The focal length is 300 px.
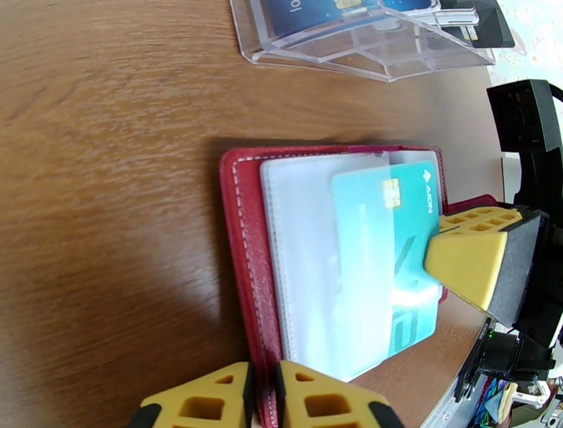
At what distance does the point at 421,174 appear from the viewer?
112 millimetres

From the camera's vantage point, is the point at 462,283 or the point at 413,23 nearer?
the point at 413,23

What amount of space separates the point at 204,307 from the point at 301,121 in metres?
0.069

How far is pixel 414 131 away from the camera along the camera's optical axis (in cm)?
15.0

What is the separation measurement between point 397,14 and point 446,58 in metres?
0.058

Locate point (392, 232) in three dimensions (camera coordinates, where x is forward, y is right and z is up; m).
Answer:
(0.105, 0.047, -0.004)

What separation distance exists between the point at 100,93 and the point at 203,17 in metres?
0.042

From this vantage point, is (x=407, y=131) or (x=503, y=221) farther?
(x=407, y=131)

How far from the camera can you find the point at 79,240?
0.061 metres

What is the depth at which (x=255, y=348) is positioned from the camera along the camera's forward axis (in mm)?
84

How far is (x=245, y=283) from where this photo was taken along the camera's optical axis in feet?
0.268

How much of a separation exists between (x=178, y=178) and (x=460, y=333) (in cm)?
30.1

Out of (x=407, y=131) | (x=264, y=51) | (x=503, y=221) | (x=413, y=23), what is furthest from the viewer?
(x=407, y=131)

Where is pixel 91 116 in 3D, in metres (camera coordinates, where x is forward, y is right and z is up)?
(0.060, -0.044, 0.026)

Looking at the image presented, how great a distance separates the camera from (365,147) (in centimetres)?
10.3

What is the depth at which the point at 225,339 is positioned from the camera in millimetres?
86

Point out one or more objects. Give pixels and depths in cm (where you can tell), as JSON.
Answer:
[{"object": "clear plastic stand", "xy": [366, 56]}, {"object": "red leather-like card holder", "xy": [243, 267], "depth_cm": 8.1}, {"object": "teal card", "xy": [416, 232], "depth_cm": 11.3}]

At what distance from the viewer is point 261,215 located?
82 millimetres
